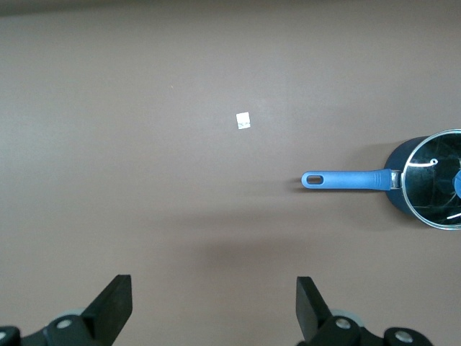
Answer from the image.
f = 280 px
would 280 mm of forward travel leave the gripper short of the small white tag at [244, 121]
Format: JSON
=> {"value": true}
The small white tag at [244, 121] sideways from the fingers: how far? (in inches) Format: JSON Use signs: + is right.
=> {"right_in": 1.3}
